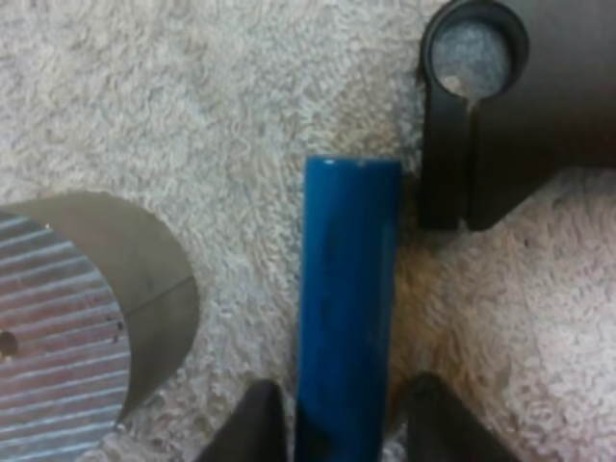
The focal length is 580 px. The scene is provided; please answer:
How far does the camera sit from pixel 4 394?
108 millimetres

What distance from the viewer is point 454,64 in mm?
106

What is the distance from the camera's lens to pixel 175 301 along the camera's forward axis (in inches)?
4.65

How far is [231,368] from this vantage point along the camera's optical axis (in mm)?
129

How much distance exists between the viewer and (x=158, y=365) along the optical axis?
114mm

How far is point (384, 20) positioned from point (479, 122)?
2.8cm

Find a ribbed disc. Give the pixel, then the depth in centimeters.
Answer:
(58, 328), 10.3 centimeters

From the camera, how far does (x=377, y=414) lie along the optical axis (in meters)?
0.113

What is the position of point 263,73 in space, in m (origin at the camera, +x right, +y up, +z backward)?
(-0.011, 0.033, -0.116)

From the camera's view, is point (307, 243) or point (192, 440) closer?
point (307, 243)

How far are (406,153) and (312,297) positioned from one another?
34 millimetres

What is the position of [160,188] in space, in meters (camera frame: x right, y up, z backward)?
(-0.034, 0.011, -0.125)

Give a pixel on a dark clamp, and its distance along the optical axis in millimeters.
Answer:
(500, 126), 100 millimeters

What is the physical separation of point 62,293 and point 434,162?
6.8 centimetres

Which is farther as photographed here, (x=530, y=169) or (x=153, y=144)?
(x=153, y=144)

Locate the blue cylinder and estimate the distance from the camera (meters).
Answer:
(348, 299), 0.105 meters

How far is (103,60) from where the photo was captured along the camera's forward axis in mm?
122

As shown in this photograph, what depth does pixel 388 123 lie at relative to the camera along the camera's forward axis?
0.374ft
